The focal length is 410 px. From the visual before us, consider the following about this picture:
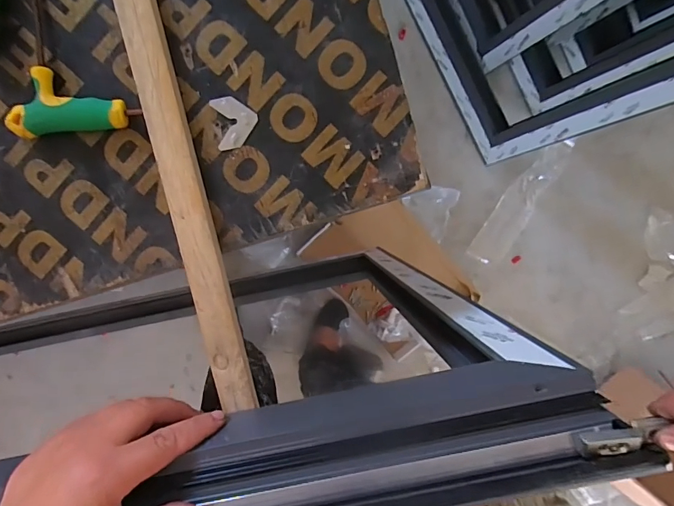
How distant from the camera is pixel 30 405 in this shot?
3.782 feet

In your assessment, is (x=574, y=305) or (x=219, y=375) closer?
(x=219, y=375)

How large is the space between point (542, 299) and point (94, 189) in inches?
49.80

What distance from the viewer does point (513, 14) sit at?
1110 mm

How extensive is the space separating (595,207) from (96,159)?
1.353m

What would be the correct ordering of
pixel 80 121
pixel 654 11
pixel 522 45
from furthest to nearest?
pixel 654 11 → pixel 522 45 → pixel 80 121

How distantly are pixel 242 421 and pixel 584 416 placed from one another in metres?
0.235

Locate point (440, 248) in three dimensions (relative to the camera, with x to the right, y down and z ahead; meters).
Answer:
(0.275, -0.013, 1.159)

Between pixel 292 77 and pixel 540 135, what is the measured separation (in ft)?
2.830

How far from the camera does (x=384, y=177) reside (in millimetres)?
323

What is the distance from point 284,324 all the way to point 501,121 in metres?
0.791

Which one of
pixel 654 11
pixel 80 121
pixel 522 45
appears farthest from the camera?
pixel 654 11

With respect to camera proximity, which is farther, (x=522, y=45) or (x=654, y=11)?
(x=654, y=11)

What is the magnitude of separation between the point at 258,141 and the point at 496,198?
104.6 cm

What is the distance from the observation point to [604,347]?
1294mm

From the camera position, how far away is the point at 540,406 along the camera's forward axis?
29.4 cm

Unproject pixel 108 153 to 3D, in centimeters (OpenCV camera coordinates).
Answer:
(-17.6, -7.7, 29.8)

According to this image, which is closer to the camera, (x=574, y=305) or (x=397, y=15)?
(x=397, y=15)

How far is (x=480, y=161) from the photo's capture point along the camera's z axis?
3.902 feet

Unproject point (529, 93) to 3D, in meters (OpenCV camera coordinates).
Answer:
(0.509, -0.429, 1.177)

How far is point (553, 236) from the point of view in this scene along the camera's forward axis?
122.8cm

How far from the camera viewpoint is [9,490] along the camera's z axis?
240mm

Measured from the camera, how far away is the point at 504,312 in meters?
1.280
